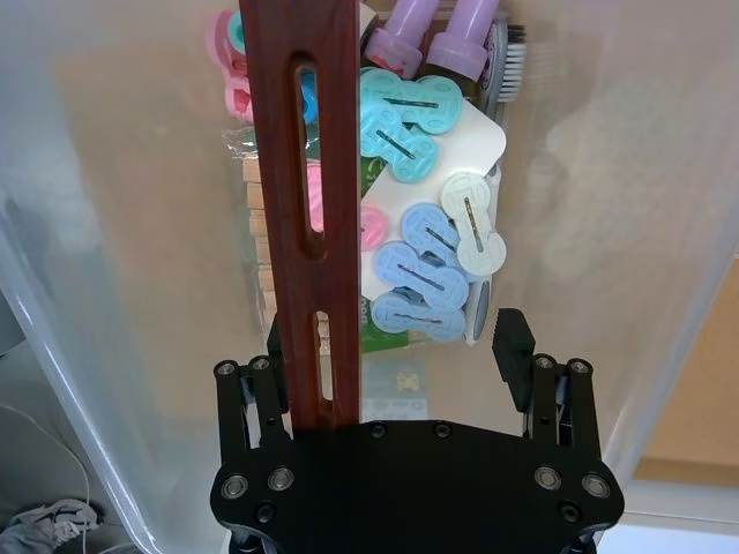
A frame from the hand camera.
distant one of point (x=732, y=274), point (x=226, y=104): point (x=732, y=274)
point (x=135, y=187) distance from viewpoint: 28.5 cm
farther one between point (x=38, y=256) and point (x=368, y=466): point (x=38, y=256)
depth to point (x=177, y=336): 35.3 cm
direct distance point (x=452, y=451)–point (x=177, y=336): 29.1 cm
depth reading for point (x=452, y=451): 11.7 cm
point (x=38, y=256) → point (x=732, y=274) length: 46.4 cm
